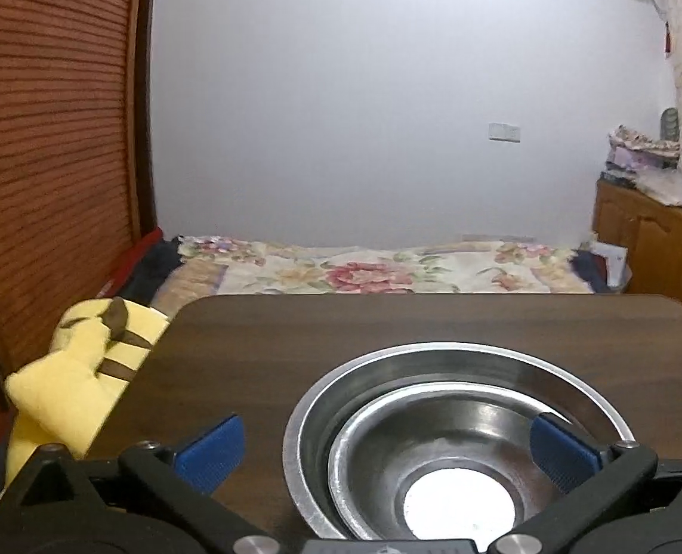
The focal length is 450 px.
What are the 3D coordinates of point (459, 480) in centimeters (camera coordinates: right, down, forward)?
(6.5, 11.5, 22.6)

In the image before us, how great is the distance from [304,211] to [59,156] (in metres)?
1.519

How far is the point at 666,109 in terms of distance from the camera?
1.916m

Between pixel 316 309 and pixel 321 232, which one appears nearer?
pixel 316 309

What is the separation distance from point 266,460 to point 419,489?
111 mm

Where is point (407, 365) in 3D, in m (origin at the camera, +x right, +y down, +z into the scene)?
(0.040, 0.053, 0.261)

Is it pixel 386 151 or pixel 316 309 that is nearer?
pixel 316 309

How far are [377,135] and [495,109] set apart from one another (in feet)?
2.047

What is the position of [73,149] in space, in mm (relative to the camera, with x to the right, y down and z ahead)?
(-648, -314, 894)

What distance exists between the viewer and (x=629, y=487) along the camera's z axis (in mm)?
67

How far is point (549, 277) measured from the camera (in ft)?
4.343

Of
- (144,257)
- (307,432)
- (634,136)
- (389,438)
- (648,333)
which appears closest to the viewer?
(307,432)

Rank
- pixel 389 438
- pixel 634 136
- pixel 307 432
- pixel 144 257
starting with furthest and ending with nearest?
pixel 634 136 → pixel 144 257 → pixel 389 438 → pixel 307 432

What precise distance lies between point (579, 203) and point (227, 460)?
252.2 centimetres

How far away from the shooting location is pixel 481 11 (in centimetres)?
189.1

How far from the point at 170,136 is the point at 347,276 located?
1.455 meters

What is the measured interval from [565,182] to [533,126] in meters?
0.363

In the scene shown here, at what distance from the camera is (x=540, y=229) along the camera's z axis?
7.440 ft

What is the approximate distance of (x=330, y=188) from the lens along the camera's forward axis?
2.243 metres

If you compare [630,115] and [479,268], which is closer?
[479,268]

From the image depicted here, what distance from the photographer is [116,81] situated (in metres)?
1.047

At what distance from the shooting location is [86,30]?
0.841 meters

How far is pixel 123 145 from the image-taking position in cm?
115.9
